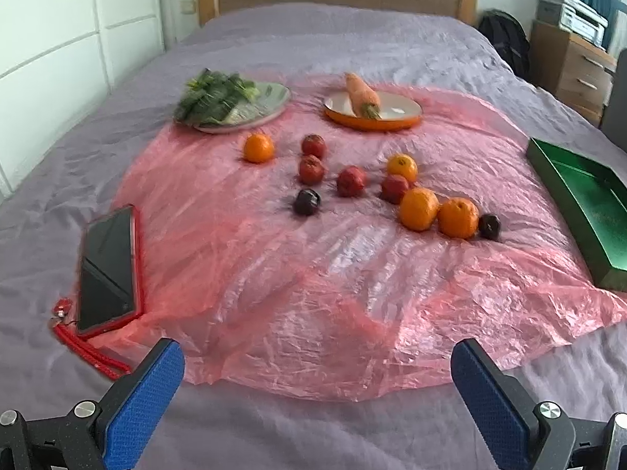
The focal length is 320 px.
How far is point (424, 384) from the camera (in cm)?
18.7
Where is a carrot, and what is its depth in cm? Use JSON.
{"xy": [365, 102], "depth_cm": 45.6}
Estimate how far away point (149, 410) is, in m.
0.08
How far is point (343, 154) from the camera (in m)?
0.40
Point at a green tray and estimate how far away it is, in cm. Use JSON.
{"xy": [584, 188], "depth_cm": 38.7}
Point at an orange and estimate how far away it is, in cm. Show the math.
Location: (420, 205)
Endpoints: (400, 201), (436, 216)
Size in the image = sqrt((436 - 400)**2 + (216 - 201)**2) = 39 px
True size ~ 3.9 cm
Distance = focal length * true size / size in the image = 320 * 3.9 / 39 = 32.0 cm
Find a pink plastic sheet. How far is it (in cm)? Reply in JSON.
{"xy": [334, 305], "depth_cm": 23.1}
